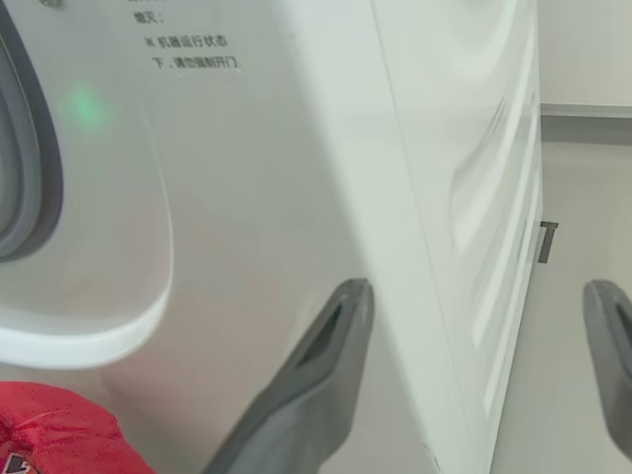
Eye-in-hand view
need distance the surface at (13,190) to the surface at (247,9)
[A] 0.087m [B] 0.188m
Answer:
B
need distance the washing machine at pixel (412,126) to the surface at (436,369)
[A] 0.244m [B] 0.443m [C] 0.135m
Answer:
C
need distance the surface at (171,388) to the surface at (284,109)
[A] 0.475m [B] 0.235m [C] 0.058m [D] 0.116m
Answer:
B
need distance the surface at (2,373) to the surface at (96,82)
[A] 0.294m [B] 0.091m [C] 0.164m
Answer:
A
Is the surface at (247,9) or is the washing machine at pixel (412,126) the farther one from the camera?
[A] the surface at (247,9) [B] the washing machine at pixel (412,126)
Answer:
B
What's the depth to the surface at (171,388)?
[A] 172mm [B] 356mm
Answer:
B
